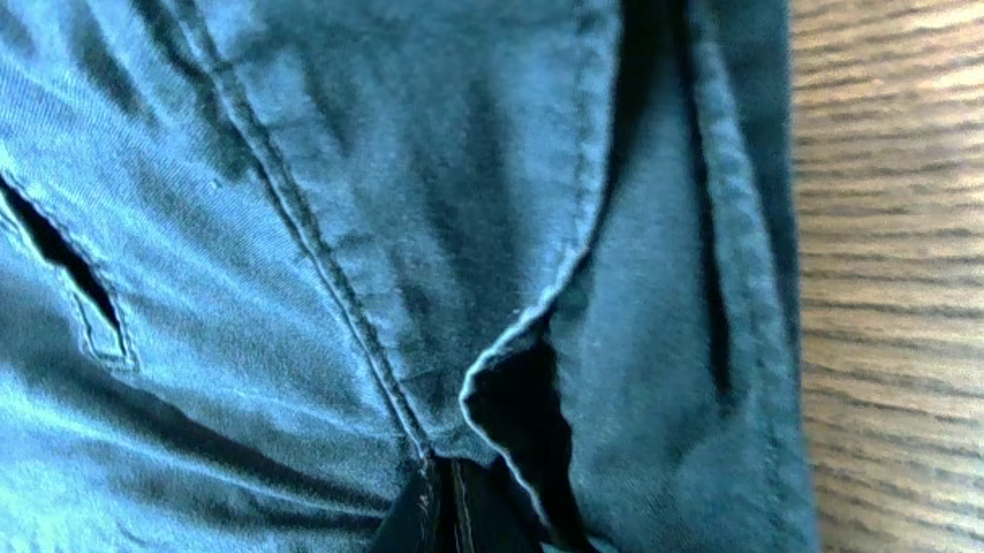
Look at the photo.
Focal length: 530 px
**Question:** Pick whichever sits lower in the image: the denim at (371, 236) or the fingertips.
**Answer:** the fingertips

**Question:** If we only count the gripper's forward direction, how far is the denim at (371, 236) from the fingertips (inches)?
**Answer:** 0.4 inches

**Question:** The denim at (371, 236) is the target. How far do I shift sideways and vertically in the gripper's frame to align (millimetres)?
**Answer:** 15 millimetres to the left, 43 millimetres up

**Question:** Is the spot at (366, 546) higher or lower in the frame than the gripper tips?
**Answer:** lower

